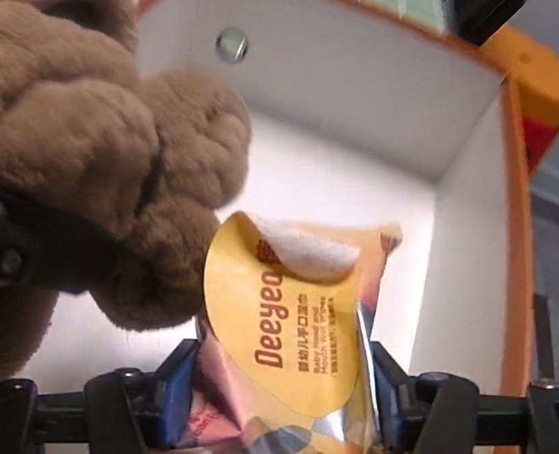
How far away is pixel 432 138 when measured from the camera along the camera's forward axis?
35.2 cm

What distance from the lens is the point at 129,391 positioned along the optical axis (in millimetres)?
94

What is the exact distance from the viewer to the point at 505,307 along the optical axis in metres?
0.20

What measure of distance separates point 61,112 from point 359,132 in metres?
0.29

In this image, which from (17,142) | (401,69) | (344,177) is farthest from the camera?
(344,177)

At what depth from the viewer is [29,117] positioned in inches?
4.06

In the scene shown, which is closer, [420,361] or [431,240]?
[420,361]

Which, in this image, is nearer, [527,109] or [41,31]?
[41,31]

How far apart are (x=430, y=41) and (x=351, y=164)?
11.1cm

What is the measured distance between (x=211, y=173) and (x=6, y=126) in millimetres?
69

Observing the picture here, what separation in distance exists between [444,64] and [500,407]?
0.27 metres

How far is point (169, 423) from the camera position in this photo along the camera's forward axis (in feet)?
0.31

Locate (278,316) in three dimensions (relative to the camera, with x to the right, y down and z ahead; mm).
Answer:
(0, 23, 132)

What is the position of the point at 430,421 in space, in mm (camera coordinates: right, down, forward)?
(25, 32, 78)

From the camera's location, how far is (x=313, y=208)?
0.34m

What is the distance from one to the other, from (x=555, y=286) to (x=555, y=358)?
254 mm

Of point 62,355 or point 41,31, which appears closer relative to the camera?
point 41,31

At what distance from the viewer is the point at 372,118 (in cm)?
35.7

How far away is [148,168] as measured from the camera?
14.2 cm

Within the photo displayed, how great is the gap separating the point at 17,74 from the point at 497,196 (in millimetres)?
229

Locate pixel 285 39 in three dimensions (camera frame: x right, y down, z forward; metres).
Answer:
(0.004, -0.127, 0.330)

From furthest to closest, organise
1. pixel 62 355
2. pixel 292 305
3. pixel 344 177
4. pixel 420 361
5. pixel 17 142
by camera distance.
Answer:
1. pixel 344 177
2. pixel 420 361
3. pixel 62 355
4. pixel 292 305
5. pixel 17 142

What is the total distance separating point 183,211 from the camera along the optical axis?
15.0 cm
